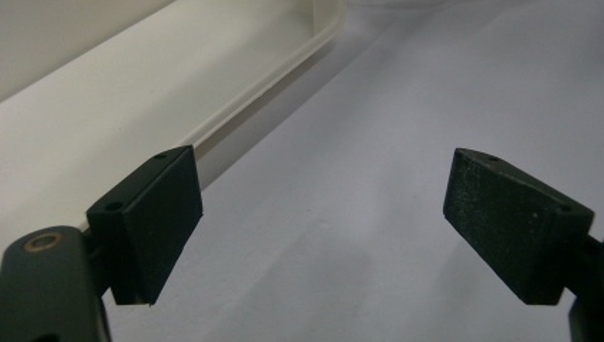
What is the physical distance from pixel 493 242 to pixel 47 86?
312mm

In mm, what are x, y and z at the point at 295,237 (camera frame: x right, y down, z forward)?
(-3, 31, 144)

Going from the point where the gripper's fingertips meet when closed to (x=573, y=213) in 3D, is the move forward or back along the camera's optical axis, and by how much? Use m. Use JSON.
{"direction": "back", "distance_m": 0.047}

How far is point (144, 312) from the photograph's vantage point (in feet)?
0.440

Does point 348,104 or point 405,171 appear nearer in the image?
point 405,171

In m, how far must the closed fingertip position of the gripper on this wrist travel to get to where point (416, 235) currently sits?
0.054

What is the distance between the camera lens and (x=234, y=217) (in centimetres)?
15.4

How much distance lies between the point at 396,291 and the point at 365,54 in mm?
153

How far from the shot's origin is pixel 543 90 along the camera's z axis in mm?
171

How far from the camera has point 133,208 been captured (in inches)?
2.69

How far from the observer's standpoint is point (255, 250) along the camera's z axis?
0.143m

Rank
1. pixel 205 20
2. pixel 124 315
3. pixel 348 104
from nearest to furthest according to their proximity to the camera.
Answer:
pixel 124 315 → pixel 348 104 → pixel 205 20

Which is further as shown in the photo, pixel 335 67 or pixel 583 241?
pixel 335 67

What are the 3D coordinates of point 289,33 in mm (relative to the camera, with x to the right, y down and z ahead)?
(-9, -105, 236)

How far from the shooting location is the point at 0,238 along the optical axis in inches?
6.59

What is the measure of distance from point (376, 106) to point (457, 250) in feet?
0.300

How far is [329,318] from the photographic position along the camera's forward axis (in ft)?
0.401

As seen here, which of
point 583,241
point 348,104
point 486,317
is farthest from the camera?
point 348,104

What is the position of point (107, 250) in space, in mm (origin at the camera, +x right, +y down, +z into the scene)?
(-43, 18, 68)

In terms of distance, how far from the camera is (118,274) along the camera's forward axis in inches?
2.77

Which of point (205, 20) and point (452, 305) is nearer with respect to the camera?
point (452, 305)

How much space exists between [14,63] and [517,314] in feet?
1.159

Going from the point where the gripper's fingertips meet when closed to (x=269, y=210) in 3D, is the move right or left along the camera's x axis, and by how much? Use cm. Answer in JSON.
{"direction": "left", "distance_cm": 2.6}

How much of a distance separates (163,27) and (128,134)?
0.407 ft

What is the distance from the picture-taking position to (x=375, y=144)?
6.56 inches

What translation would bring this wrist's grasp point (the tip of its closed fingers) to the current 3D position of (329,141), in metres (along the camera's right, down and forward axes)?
(0.005, -0.018, 0.061)

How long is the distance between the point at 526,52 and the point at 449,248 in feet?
0.473
